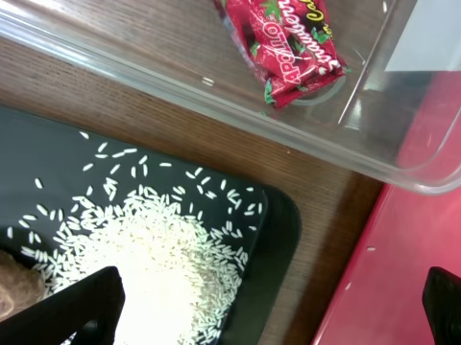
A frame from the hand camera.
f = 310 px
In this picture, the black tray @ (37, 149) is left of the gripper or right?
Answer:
left
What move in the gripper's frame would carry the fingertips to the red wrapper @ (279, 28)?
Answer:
0.2 cm to the right, 6.9 cm up, 9.4 cm forward
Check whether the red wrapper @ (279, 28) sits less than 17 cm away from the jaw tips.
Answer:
yes
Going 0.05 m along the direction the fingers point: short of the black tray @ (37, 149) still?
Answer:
yes
